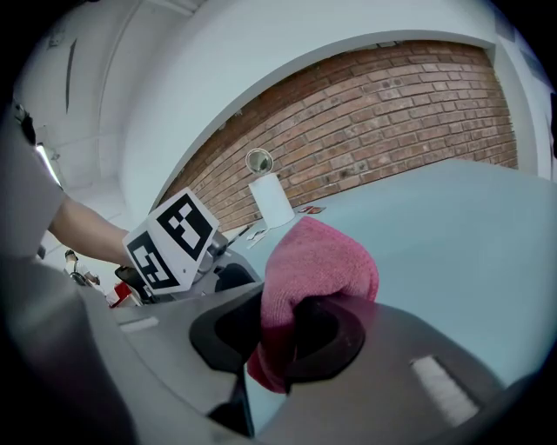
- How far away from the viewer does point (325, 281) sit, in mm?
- 77 mm.
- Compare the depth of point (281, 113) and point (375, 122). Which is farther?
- Point (281, 113).
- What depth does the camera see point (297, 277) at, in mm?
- 82 mm.
